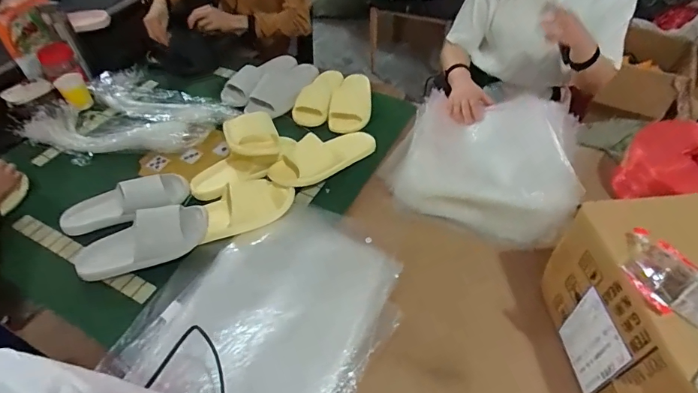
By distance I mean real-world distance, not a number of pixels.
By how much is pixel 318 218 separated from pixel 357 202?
0.102 m

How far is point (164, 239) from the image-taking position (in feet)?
2.566

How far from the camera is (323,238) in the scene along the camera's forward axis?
0.832 meters

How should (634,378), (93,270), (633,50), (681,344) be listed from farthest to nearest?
(633,50) > (93,270) > (634,378) > (681,344)

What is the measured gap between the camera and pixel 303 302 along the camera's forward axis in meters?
0.758

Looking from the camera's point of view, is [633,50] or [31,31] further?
[633,50]

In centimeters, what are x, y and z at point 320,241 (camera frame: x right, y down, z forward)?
(-5.5, 8.9, 82.7)

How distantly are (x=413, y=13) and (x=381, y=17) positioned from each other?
0.154 meters

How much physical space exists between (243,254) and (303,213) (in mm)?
147

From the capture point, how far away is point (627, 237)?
58.2 centimetres

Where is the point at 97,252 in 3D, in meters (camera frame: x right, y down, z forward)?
(-0.470, 0.104, 0.789)

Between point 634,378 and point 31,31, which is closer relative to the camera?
point 634,378

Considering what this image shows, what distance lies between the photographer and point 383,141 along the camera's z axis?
1.028 m

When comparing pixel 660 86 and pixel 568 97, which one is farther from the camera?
pixel 660 86

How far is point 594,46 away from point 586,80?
0.574 feet

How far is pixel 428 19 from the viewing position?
2.032 m

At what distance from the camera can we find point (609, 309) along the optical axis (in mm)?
570

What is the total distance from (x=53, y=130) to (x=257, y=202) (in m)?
0.566

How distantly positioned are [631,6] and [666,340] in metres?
0.903

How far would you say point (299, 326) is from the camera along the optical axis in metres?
0.732

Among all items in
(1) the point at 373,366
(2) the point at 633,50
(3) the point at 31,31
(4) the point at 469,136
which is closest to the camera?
(1) the point at 373,366

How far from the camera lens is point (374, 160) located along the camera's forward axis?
976 millimetres

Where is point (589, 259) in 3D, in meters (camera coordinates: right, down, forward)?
(0.356, 0.094, 0.625)
